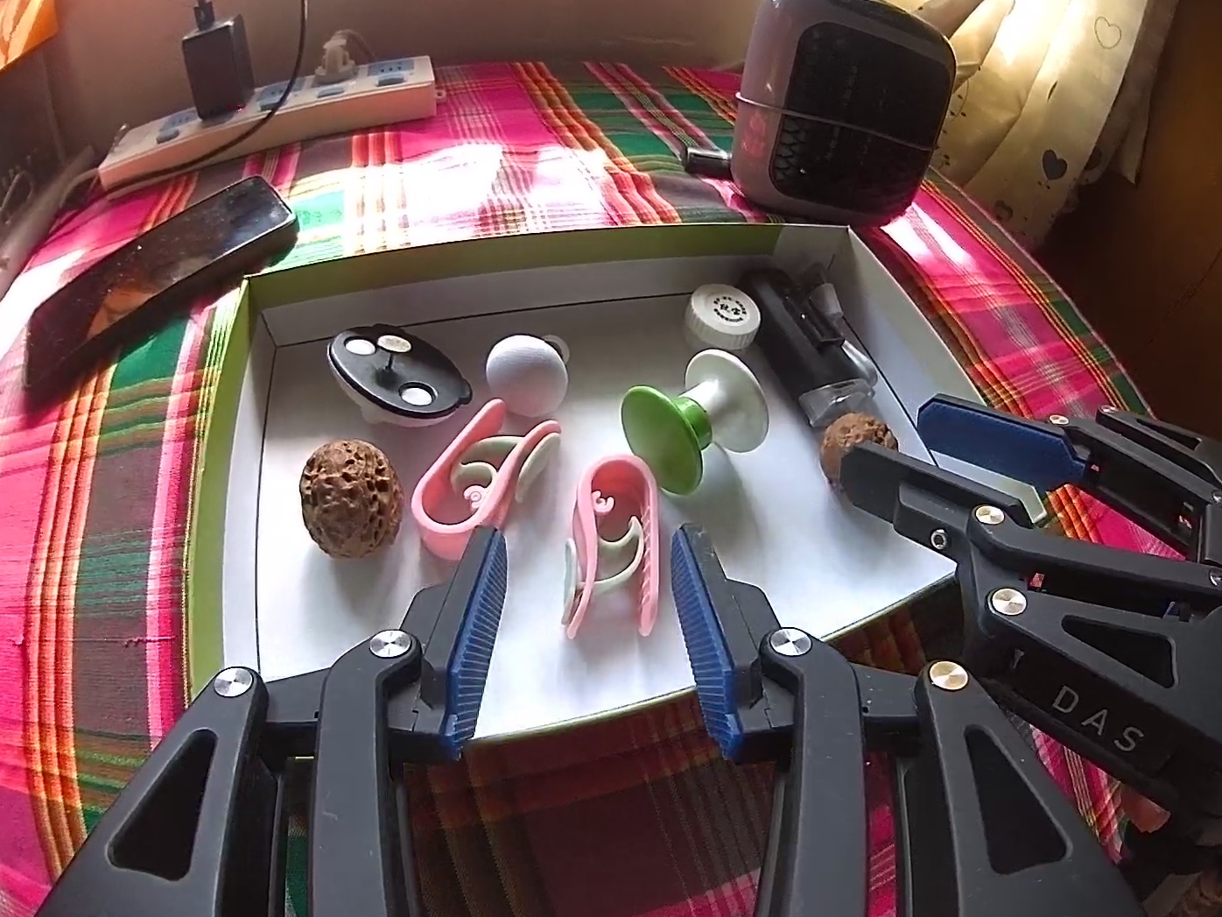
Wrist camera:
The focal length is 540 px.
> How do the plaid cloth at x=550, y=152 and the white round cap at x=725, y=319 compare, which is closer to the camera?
The white round cap.
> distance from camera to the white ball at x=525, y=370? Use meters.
About 0.156 m.
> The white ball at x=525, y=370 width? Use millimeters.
About 24 mm.
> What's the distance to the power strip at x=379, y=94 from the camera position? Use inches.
About 11.2 in.
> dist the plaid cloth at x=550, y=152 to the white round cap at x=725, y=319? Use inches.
About 6.8 in.
